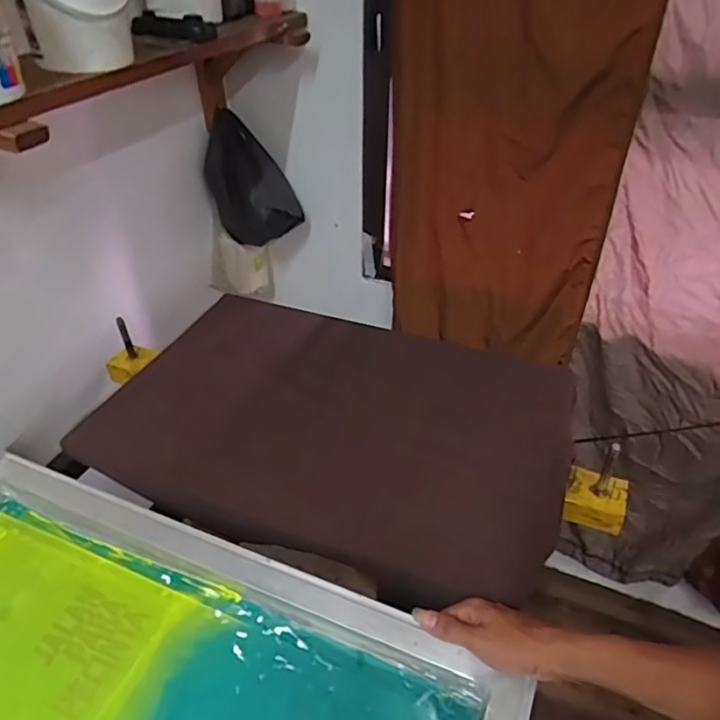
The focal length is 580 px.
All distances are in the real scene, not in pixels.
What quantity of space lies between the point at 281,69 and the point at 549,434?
2.426 ft

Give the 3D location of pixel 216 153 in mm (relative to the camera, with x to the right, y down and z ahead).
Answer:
(-267, -385, 1080)

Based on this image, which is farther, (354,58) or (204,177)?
(204,177)

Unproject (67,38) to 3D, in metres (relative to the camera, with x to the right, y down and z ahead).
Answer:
(-0.312, -0.343, 0.618)

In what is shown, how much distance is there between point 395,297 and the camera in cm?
124.9

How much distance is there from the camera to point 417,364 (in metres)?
0.870

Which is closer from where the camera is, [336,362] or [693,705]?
[693,705]

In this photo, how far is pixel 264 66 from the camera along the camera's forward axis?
3.240ft

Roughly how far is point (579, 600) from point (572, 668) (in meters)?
1.137

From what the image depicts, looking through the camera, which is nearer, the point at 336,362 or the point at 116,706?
the point at 116,706

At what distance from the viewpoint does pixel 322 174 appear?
1.111 meters

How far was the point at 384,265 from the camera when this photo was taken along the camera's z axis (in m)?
1.212

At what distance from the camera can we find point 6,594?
1.972 feet

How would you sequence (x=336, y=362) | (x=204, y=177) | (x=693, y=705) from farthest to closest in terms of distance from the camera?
1. (x=204, y=177)
2. (x=336, y=362)
3. (x=693, y=705)

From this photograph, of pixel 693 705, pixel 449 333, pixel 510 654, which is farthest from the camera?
pixel 449 333

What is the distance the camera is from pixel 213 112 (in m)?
1.066

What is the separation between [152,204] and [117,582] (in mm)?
660

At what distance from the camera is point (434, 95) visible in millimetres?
882

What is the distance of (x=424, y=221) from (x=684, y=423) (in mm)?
608

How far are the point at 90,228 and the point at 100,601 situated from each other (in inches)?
22.42

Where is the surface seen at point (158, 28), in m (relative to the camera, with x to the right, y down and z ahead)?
(-0.259, -0.428, 0.748)

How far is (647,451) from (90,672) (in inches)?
40.67

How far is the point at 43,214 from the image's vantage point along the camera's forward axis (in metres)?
0.812
